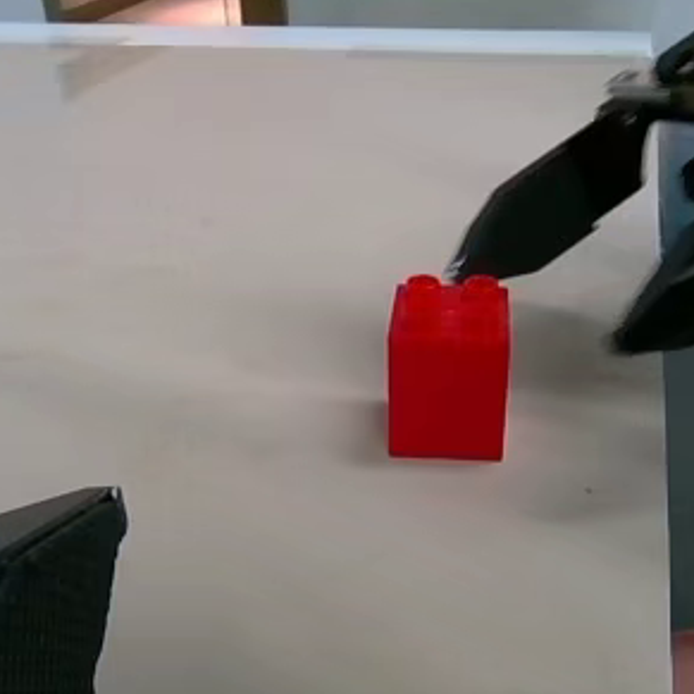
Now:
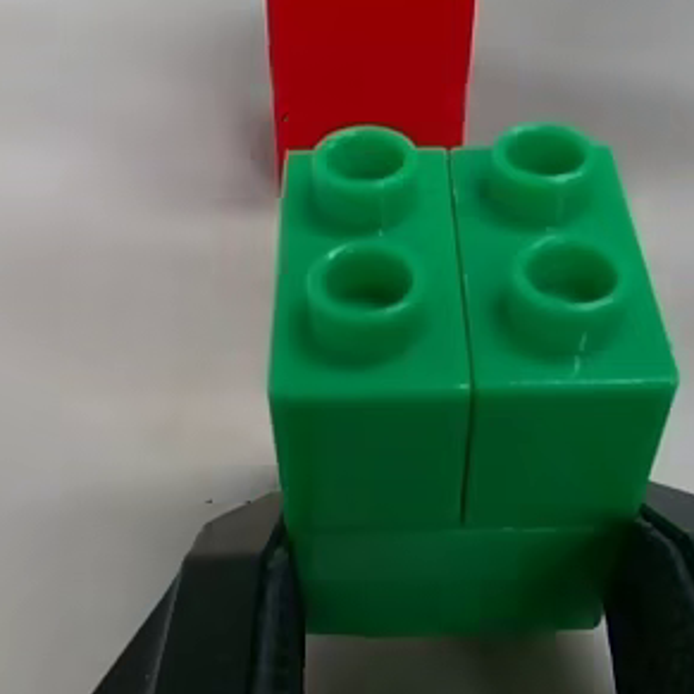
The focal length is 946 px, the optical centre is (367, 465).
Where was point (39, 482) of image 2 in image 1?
[50, 487]
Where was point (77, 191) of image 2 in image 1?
[139, 374]
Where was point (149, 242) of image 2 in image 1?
[158, 401]
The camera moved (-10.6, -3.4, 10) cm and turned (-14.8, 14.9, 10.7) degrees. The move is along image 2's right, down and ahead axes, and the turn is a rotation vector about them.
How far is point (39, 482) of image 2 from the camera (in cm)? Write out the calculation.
In image 1: (50, 487)
Lens distortion: small
Without the rotation = (50, 487) rotated by (14.8, -14.9, -10.7) degrees = (-281, 319)
Parallax in x = -281 - 39 = -320 px
Pixels from centre = -281 - 367 = -648 px
Depth = (focal length * move right - pixels from centre * move ahead) / parallax = (946 * (-10.6) - (-648) * 10) / (-320) = (-10027.6 - (-6480)) / (-320) = -3547.6 / (-320) = 11.1 cm
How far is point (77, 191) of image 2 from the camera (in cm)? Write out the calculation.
In image 1: (139, 374)
Lens distortion: small
Without the rotation = (139, 374) rotated by (14.8, -14.9, -10.7) degrees = (-210, 169)
Parallax in x = -210 - 77 = -287 px
Pixels from centre = -210 - 367 = -577 px
Depth = (focal length * move right - pixels from centre * move ahead) / parallax = (946 * (-10.6) - (-577) * 10) / (-287) = (-10027.6 - (-5770)) / (-287) = -4257.6 / (-287) = 14.8 cm
